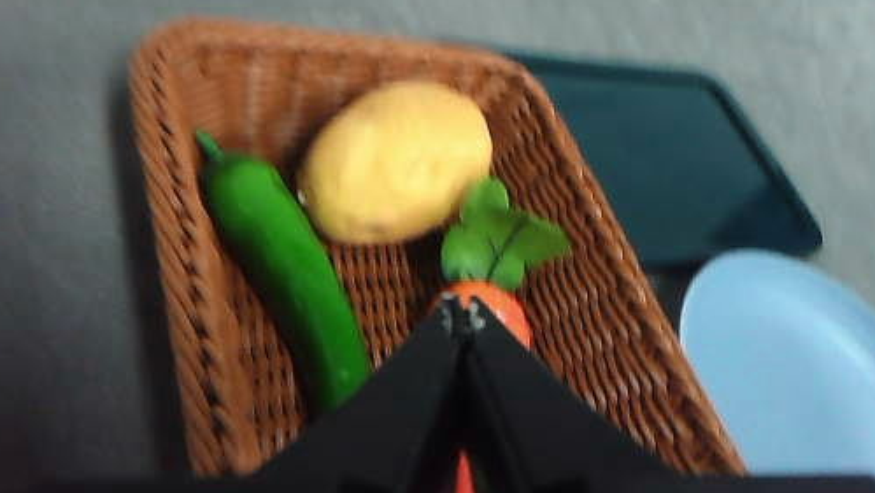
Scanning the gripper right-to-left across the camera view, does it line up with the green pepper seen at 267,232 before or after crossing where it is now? After.
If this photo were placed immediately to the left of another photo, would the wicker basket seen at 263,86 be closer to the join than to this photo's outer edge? No.
